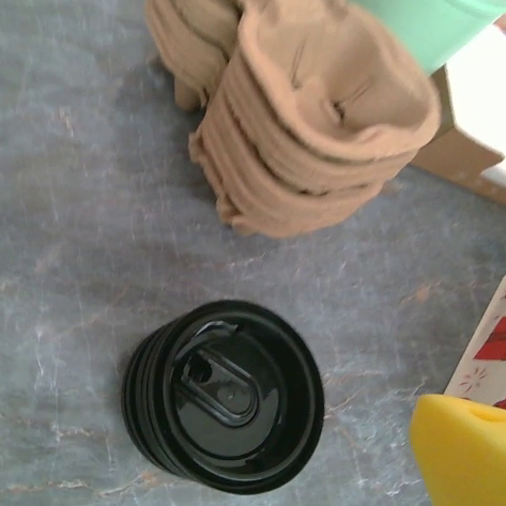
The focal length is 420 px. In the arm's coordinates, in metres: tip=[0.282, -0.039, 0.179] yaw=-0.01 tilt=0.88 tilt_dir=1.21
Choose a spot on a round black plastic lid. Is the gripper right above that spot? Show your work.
Round black plastic lid: pixel (228, 395)
Where the gripper would land: (92, 413)
Offset right in the picture ~ 0.061 m
Offset up in the picture ~ 0.009 m
Picture right, in the arm's axes = (cos(yaw), sin(yaw)) = (cos(-0.01), sin(-0.01)) = (1.000, -0.010)
Picture up, in the arm's axes = (-sin(yaw), cos(yaw)) = (0.010, 1.000)
Move = offset right * picture right + offset up * picture up = 0.061 * (1.000, -0.010) + 0.009 * (0.010, 1.000) = (0.061, 0.008) m
New position = tip + move = (0.282, -0.039) + (0.061, 0.008) = (0.343, -0.031) m
Distance to move = sqrt(0.061**2 + 0.008**2) = 0.062 m
Lined up (within 0.02 m)? 0.062 >= 0.02, so no
